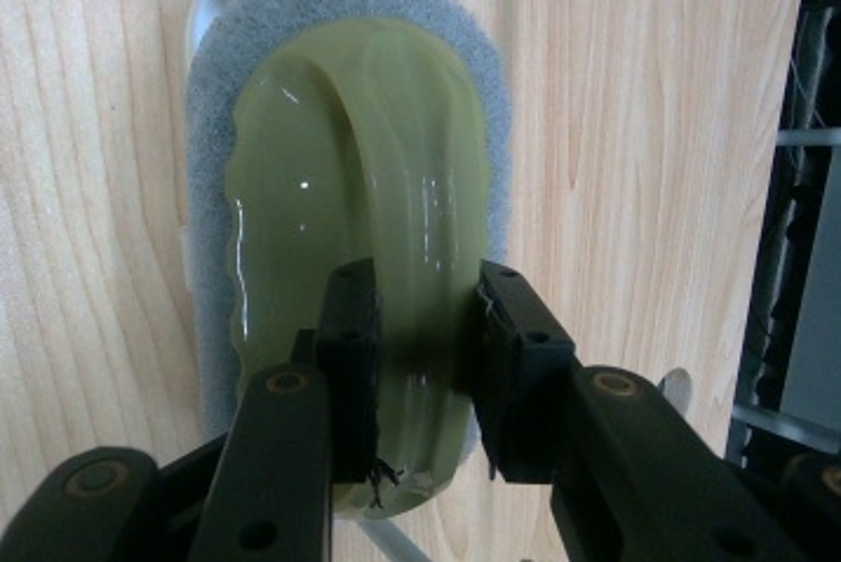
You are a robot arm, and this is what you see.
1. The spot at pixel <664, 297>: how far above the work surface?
0.0 cm
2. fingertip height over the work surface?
6.1 cm
